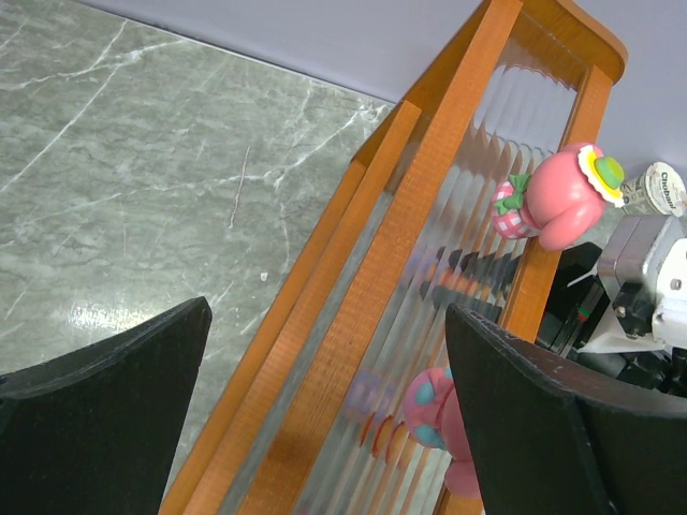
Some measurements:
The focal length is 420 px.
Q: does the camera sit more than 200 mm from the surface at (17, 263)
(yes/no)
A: Yes
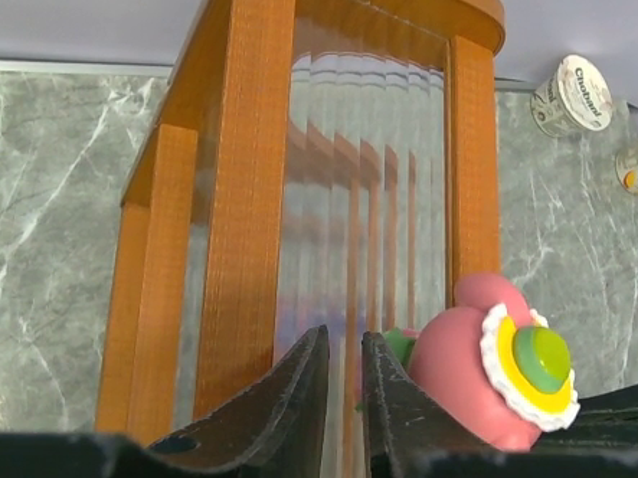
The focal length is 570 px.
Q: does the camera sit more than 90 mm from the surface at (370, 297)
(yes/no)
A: Yes
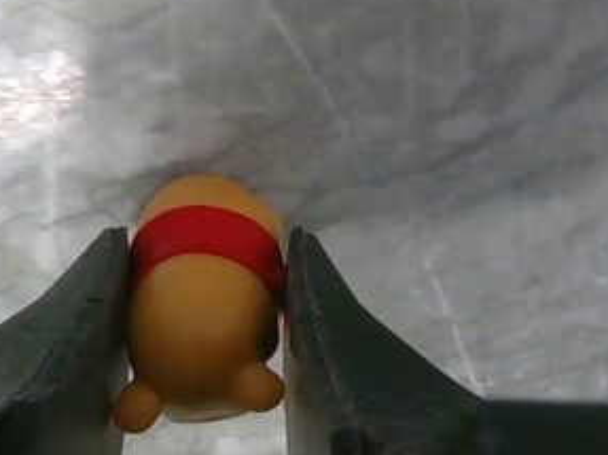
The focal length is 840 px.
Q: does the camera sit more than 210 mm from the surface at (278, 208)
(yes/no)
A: No
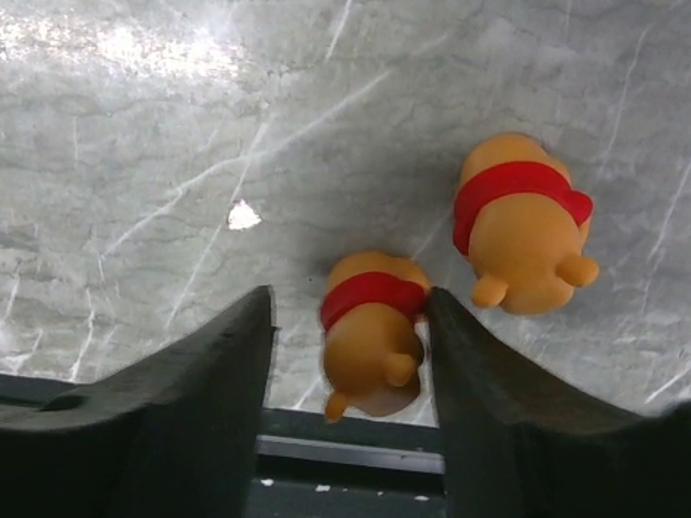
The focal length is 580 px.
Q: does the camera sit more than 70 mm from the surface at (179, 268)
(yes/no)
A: Yes
